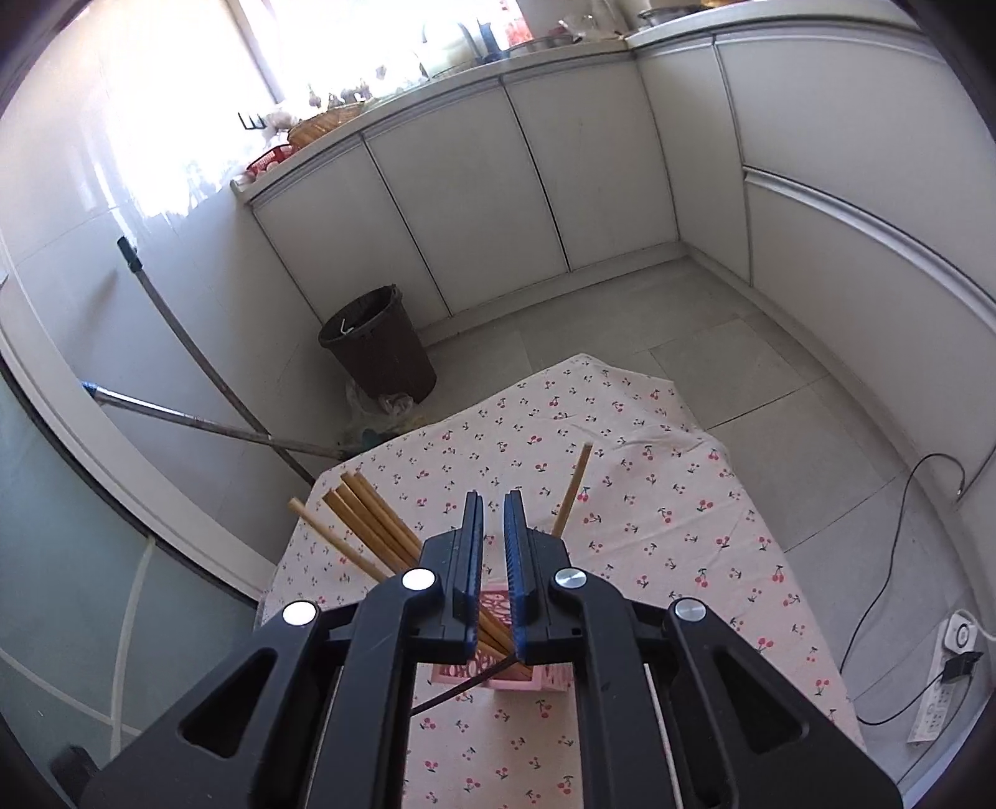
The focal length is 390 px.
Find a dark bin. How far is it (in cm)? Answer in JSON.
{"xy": [381, 352], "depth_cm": 92.7}
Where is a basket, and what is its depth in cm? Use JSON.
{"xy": [309, 130], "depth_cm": 80.9}
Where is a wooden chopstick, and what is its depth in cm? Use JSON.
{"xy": [568, 504], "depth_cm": 19.4}
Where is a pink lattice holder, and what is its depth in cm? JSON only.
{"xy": [554, 675], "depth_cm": 22.9}
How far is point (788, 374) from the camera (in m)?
0.661
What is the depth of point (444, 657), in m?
0.061
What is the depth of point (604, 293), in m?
1.143
